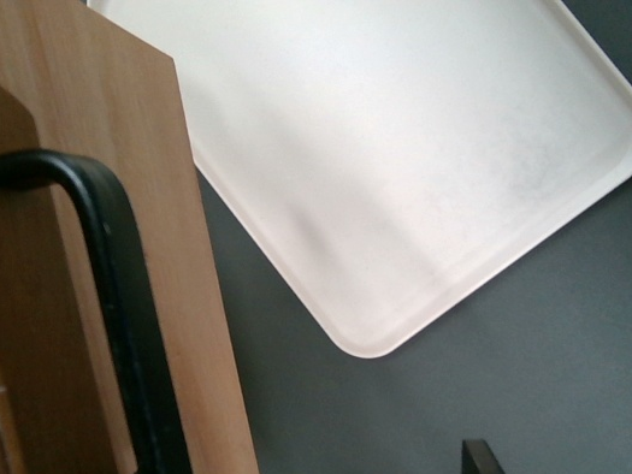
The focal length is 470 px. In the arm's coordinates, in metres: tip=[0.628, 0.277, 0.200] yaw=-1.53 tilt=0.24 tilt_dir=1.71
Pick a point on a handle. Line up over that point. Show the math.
Handle: pixel (122, 324)
Spot straight below the gripper: (403, 316)
Error right in the image ≈ -0.031 m
Error up in the image ≈ 0.052 m
Image right, in the arm's axes = (cos(yaw), sin(yaw)) = (cos(-1.53), sin(-1.53)) = (0.041, -0.999)
Image up, in the arm's axes = (-sin(yaw), cos(yaw)) = (0.999, 0.041)
Move = error right × image right + error up × image up = -0.031 × (0.041, -0.999) + 0.052 × (0.999, 0.041) = (0.051, 0.033) m
New position = tip + move = (0.628, 0.277) + (0.051, 0.033) = (0.679, 0.310) m
Distance to move = √(0.051² + 0.033²) = 0.061 m
Lined up before the move (within 0.02 m)? 0.061 ≥ 0.02, so no
